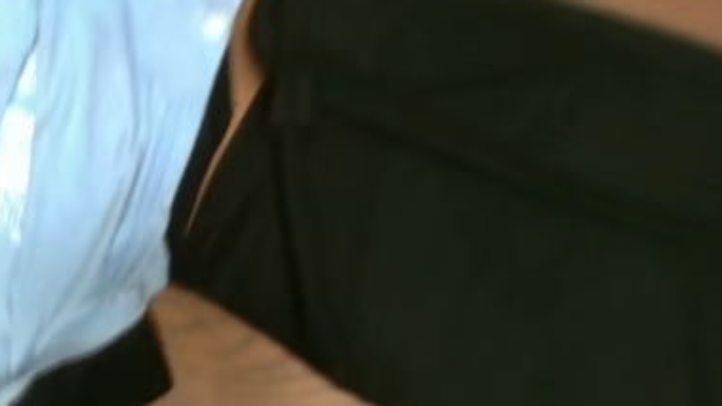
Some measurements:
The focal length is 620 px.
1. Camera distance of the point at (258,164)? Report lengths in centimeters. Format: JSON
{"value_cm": 42.6}
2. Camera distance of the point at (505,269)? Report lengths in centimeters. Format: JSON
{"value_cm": 44.5}
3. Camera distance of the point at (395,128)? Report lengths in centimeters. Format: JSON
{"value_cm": 44.1}
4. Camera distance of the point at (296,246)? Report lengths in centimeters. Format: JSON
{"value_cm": 42.7}
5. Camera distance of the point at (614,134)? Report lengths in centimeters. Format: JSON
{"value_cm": 46.1}
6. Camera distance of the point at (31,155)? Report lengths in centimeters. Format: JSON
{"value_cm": 37.9}
